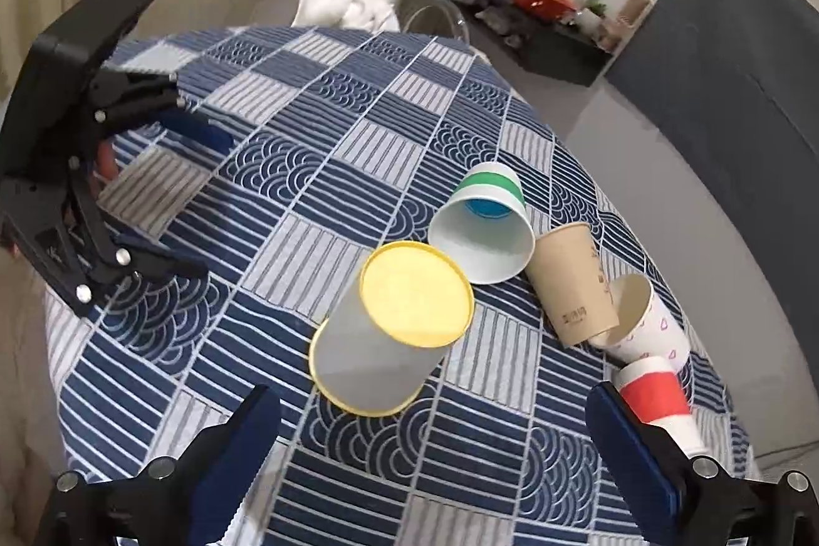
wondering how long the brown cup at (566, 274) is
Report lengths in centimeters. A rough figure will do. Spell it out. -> Nine centimetres
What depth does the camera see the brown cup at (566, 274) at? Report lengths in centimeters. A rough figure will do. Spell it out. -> Twenty-eight centimetres
